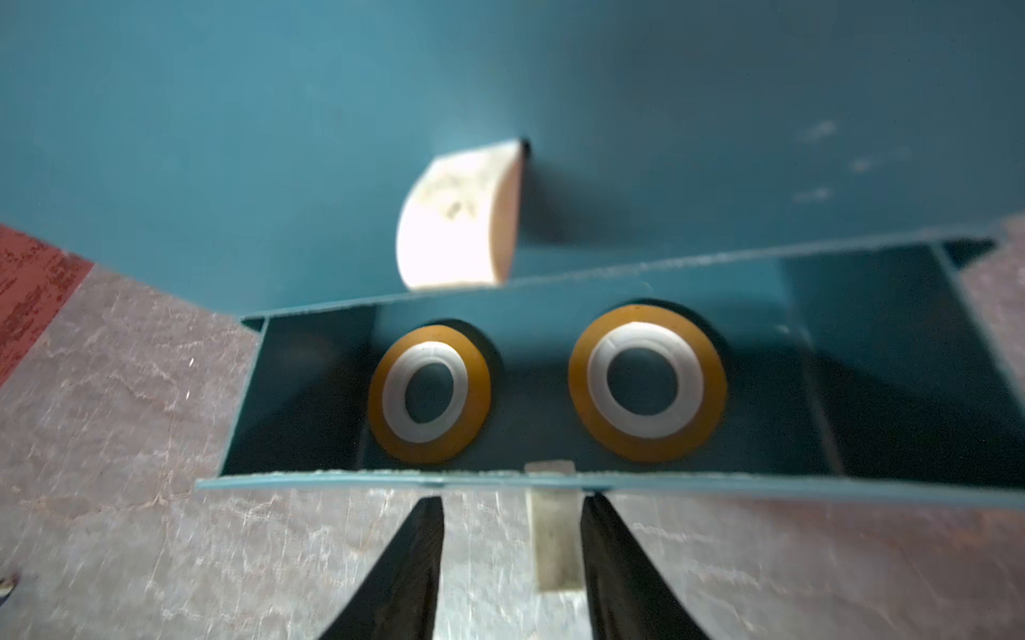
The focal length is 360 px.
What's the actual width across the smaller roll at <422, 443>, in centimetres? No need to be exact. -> About 5 cm.
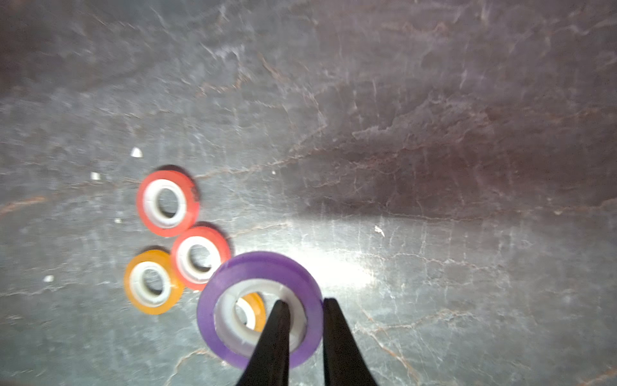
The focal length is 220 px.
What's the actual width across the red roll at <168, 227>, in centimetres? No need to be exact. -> About 6 cm.
